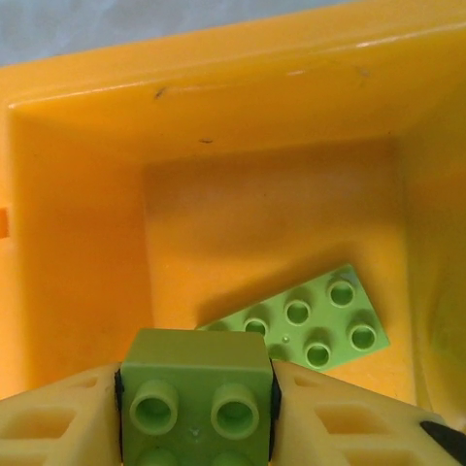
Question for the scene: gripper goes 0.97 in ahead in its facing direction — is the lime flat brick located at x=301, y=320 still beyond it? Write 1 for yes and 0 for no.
1
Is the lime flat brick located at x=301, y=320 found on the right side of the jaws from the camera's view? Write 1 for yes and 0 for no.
1
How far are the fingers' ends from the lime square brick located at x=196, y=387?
1.7 cm
